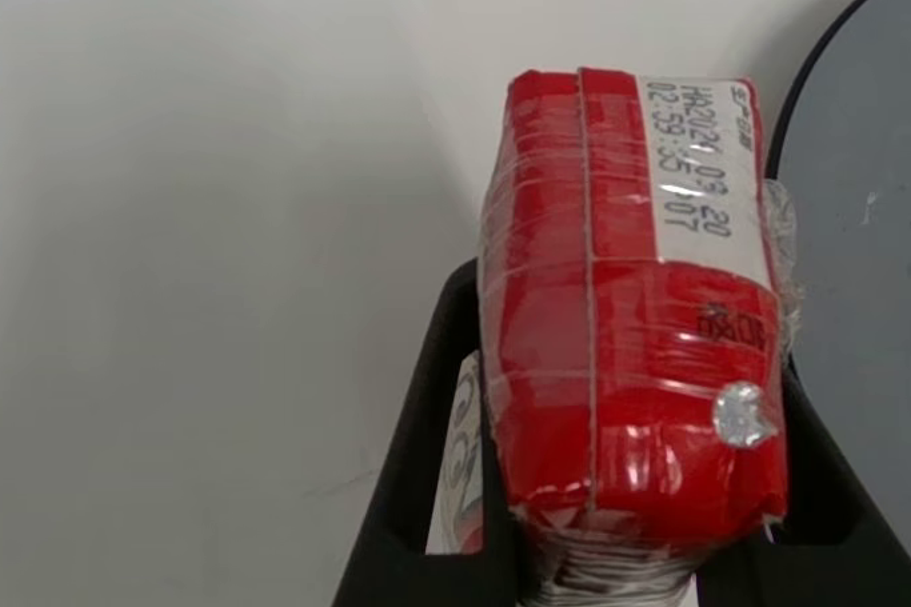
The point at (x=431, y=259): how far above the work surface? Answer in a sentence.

Its height is 0.0 cm.

